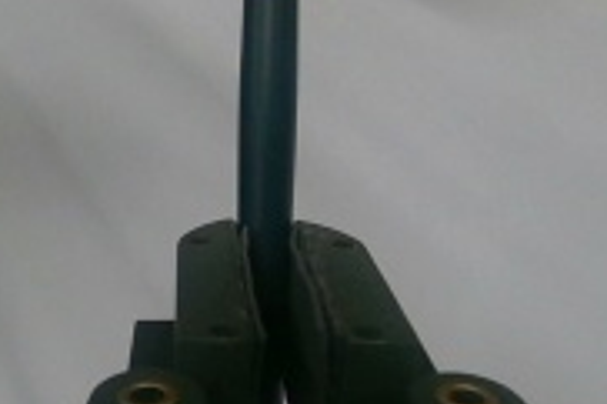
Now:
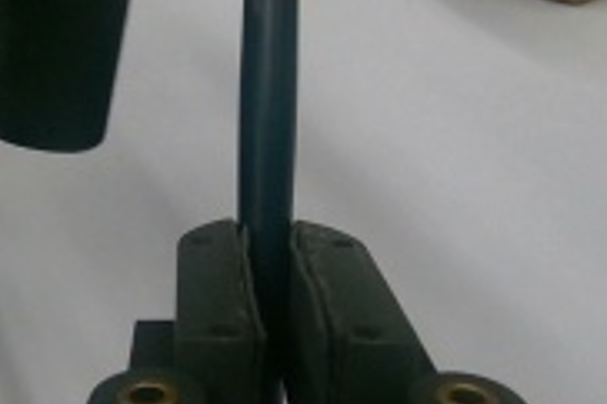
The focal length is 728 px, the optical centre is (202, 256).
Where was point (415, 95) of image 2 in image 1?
[334, 53]
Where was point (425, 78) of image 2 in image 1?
[344, 38]
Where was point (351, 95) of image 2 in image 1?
hidden
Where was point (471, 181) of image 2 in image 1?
[384, 128]
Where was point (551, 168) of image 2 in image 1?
[456, 112]
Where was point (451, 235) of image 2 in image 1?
[364, 176]
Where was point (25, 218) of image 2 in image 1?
out of view
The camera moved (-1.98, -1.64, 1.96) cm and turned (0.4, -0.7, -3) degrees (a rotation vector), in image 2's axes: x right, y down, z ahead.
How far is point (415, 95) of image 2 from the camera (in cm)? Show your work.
Match in image 1: (334, 53)
Lens distortion: small
With the camera's turn undone = (334, 53) rotated by (-0.4, 0.7, 3) degrees = (353, 65)
Parallax in x = 353 - 415 = -62 px
Pixels from centre = 353 - 202 = 151 px
Depth = (focal length * move right - pixels from centre * move ahead) / parallax = (728 * (-1.98) - 151 * 1.96) / (-62) = (-1441.44 - 295.96) / (-62) = -1737.4 / (-62) = 28.0 cm
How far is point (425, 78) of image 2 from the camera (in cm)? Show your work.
Match in image 1: (344, 38)
Lens distortion: small
With the camera's turn undone = (344, 38) rotated by (-0.4, 0.7, 3) degrees = (364, 51)
Parallax in x = 364 - 425 = -61 px
Pixels from centre = 364 - 202 = 162 px
Depth = (focal length * move right - pixels from centre * move ahead) / parallax = (728 * (-1.98) - 162 * 1.96) / (-61) = (-1441.44 - 317.52) / (-61) = -1758.96 / (-61) = 28.8 cm
